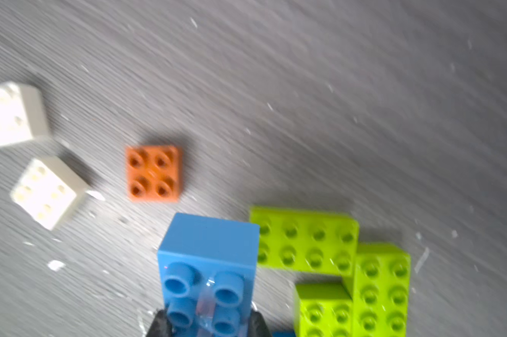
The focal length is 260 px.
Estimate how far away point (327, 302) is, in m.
0.153
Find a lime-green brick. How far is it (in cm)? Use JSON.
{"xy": [377, 286], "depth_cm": 15.0}
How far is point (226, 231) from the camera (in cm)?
8.9
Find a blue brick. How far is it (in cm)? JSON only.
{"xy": [206, 251], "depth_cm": 8.2}
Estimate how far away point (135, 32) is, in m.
0.163
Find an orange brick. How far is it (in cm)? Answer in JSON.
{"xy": [153, 162], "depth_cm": 15.0}
